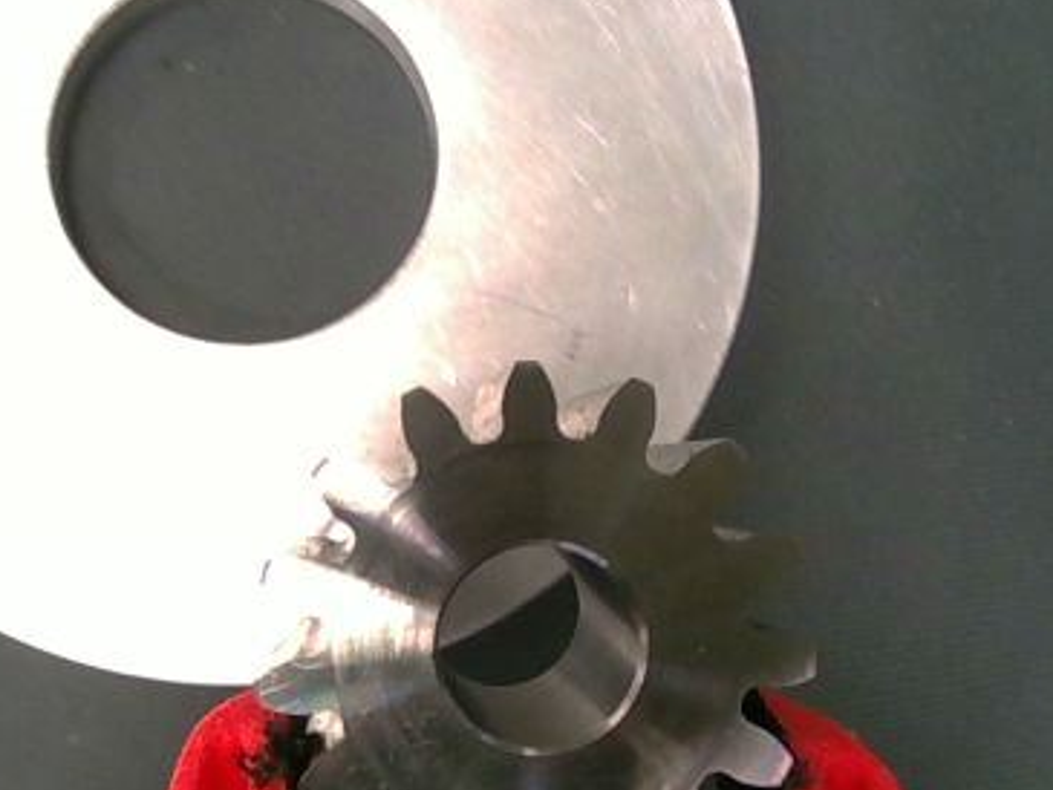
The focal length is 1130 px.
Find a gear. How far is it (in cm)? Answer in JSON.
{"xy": [520, 759], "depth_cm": 7.8}
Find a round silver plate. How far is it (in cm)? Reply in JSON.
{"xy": [90, 474], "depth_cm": 13.9}
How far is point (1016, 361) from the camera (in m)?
0.160
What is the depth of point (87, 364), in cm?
13.9
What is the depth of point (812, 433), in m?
0.156
